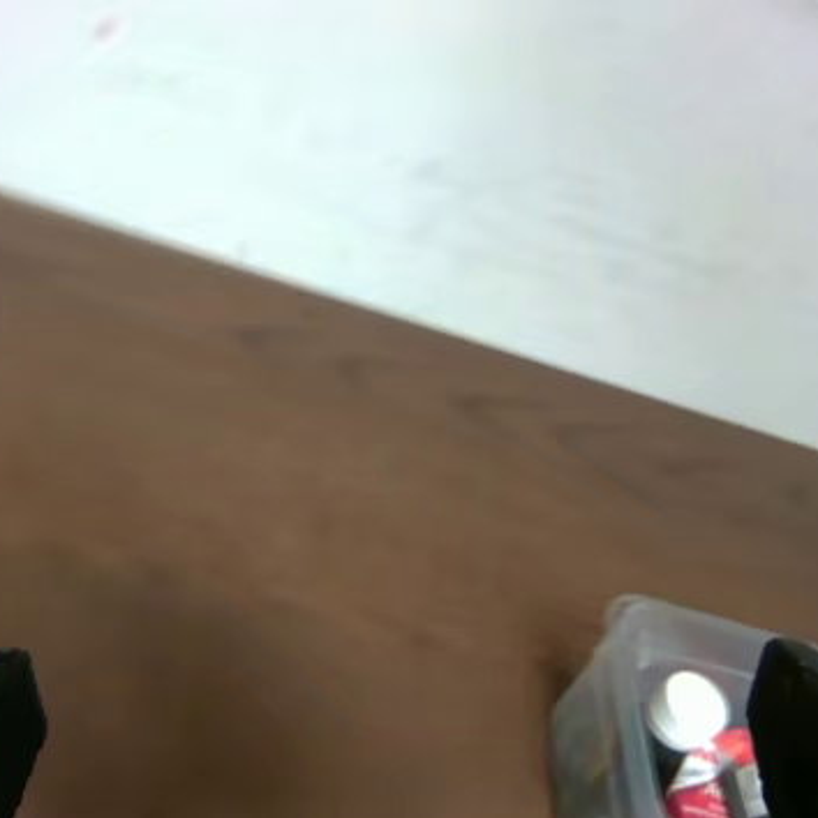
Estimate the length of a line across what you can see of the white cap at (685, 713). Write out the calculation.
True size ~ 3.6 cm
Edges: (659, 740), (715, 685)
Apparent size = sqrt((715 - 659)**2 + (740 - 685)**2) = 78 px
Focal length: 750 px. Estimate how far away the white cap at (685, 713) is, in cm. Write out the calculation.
Depth = focal length * true size / apparent size = 750 * 3.6 / 78 = 34.6 cm
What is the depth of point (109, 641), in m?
0.396
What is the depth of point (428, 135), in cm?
60.5
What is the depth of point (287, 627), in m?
0.434
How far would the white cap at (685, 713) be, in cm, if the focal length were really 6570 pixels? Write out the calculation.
Depth = focal length * true size / apparent size = 6570 * 3.6 / 78 = 303.2 cm
